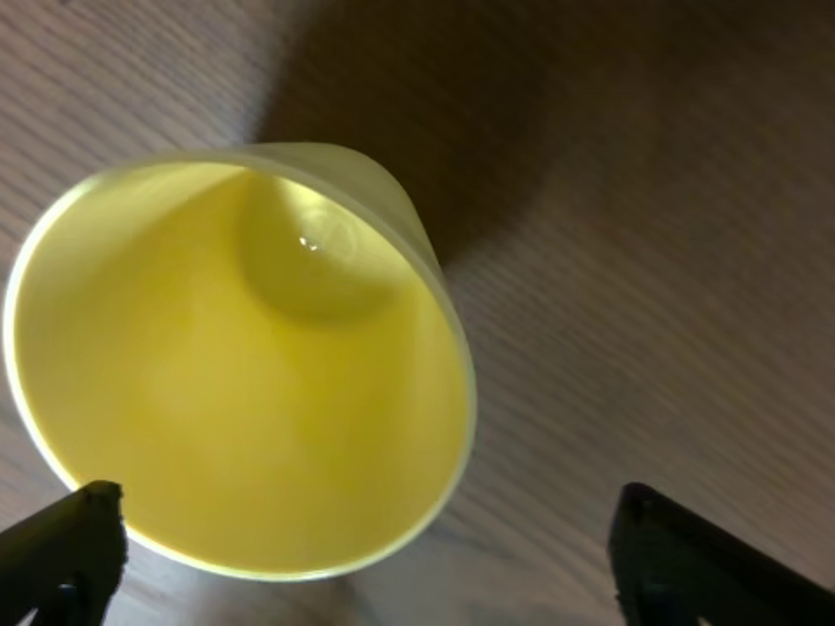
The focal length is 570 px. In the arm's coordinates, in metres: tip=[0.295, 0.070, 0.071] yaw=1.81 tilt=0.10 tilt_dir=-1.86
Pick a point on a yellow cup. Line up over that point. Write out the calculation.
Yellow cup: pixel (282, 442)
Spot straight below the gripper: (377, 335)
Error right in the picture ≈ -0.018 m
Error up in the picture ≈ -0.007 m
Picture right, in the arm's axes = (cos(yaw), sin(yaw)) = (cos(1.81), sin(1.81)) = (-0.237, 0.972)
Picture up, in the arm's axes = (-sin(yaw), cos(yaw)) = (-0.972, -0.237)
Move = error right · picture right + error up · picture up = -0.018 · (-0.237, 0.972) + (-0.007) · (-0.972, -0.237) = (0.011, -0.016) m
Target = tip + move = (0.295, 0.070) + (0.011, -0.016) = (0.306, 0.054) m
Distance to move = √(0.011² + (-0.016)²) = 0.019 m
Lined up to begin with (within 0.02 m)? 0.019 < 0.02, so yes
